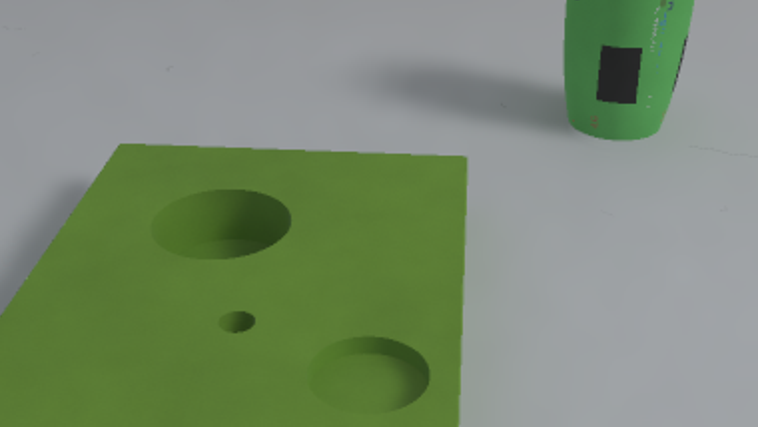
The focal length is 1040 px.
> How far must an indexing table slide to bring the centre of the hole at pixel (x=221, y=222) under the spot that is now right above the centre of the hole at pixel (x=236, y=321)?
56 mm.
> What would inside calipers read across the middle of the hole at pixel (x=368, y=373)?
32 mm.
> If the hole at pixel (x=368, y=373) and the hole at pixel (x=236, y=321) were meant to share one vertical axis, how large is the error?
43 mm.
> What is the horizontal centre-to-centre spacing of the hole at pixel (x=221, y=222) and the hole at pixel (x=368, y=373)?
91 mm.
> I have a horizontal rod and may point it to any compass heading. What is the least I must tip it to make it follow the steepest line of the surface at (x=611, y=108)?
81 deg.
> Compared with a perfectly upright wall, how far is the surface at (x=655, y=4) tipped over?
1 deg.
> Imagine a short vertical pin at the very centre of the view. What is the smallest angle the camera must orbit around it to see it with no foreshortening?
30 deg.
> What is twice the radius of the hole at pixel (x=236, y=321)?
10 mm.
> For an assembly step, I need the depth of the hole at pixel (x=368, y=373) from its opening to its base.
6 mm.
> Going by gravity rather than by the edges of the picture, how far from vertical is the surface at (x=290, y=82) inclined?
90 deg.
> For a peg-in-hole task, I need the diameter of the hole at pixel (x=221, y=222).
46 mm.
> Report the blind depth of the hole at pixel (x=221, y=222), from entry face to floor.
20 mm.
